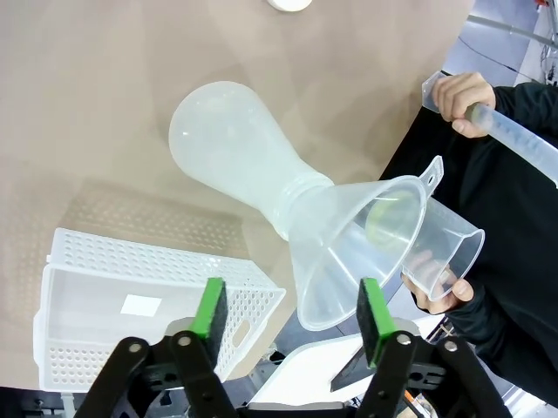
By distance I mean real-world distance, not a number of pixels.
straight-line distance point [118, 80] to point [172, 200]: 0.14 m
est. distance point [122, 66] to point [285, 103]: 0.18 m
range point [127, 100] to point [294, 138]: 0.19 m
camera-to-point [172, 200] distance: 0.33 m
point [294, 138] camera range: 0.37 m
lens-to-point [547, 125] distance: 0.38 m
